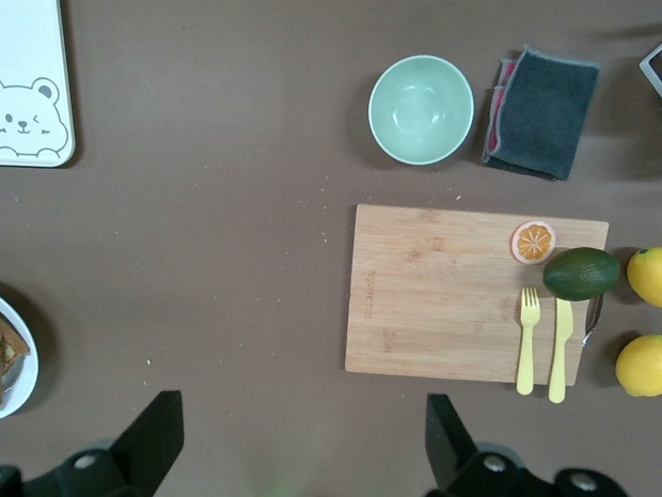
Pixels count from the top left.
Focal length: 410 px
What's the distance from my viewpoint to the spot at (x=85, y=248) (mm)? Somewhere near 581 millimeters.
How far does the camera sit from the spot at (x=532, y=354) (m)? Around 0.567 meters.
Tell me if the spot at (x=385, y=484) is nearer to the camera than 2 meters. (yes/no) yes
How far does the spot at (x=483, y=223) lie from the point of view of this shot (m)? Looks like 0.533 meters.
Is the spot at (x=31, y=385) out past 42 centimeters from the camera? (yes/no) yes
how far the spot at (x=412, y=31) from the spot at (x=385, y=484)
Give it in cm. Roughly 65.0 centimeters in a straight line.
